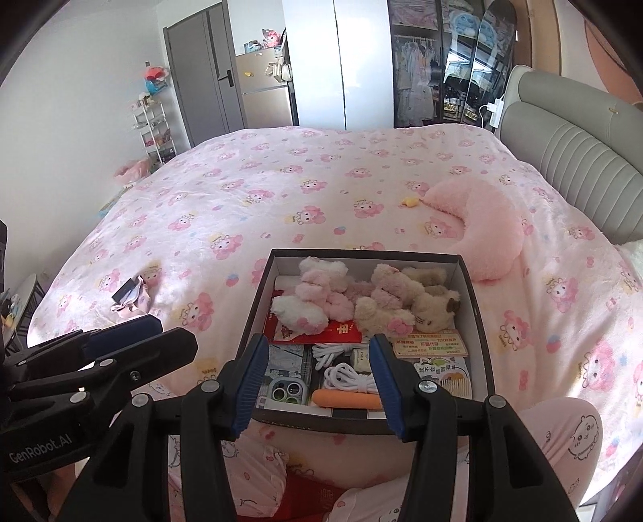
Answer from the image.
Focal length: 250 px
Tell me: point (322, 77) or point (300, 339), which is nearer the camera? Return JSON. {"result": "point (300, 339)"}
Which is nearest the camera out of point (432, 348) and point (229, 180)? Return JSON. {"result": "point (432, 348)"}
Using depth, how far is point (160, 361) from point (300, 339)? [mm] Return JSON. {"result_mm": 243}
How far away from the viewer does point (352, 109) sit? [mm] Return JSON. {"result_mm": 1619}
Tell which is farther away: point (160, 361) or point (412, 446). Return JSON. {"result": "point (412, 446)"}
